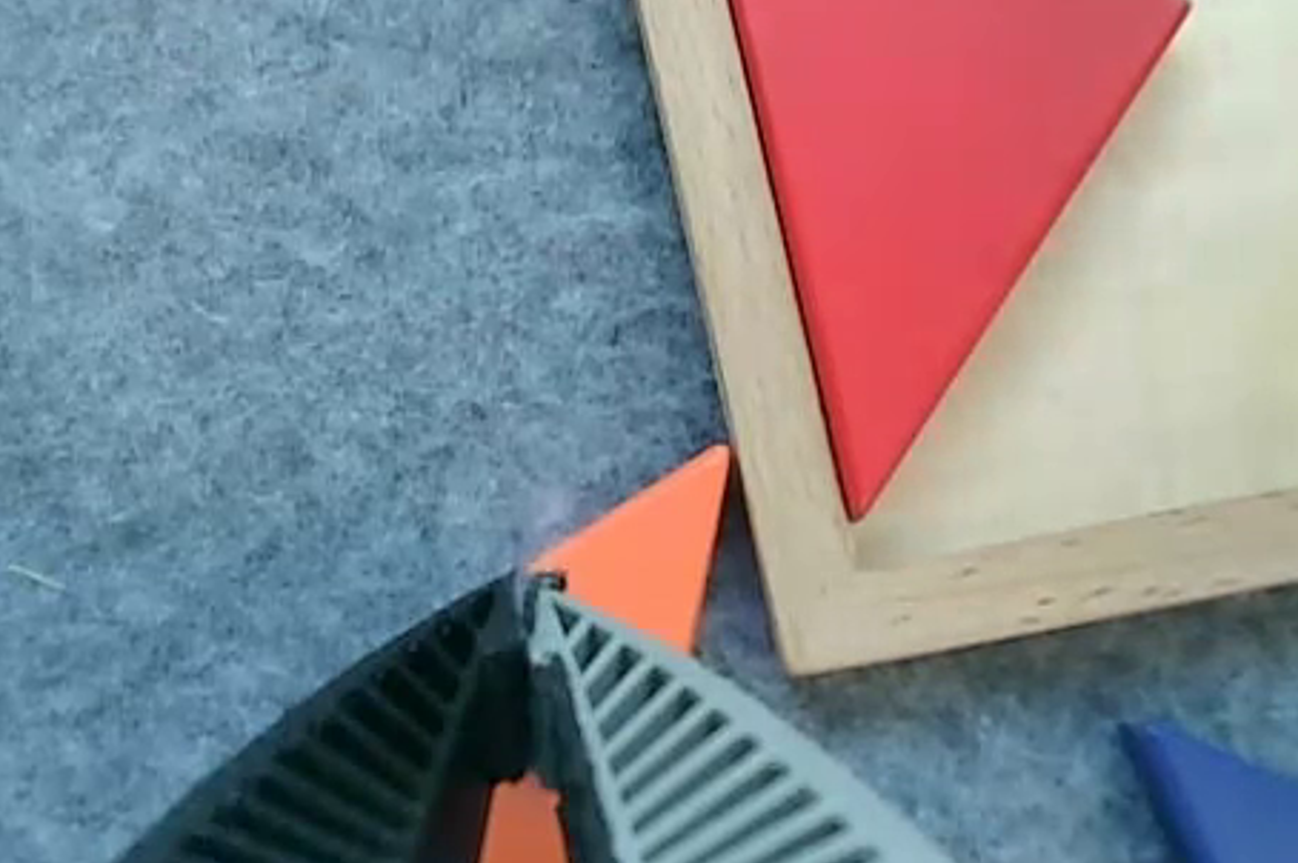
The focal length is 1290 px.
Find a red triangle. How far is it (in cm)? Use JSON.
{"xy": [950, 52], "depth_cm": 14.0}
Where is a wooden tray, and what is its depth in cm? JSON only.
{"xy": [1236, 381], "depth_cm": 14.1}
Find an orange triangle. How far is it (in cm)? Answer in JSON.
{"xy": [638, 564], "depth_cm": 13.4}
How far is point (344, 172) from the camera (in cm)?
15.2
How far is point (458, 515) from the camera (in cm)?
14.4
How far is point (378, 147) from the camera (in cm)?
15.3
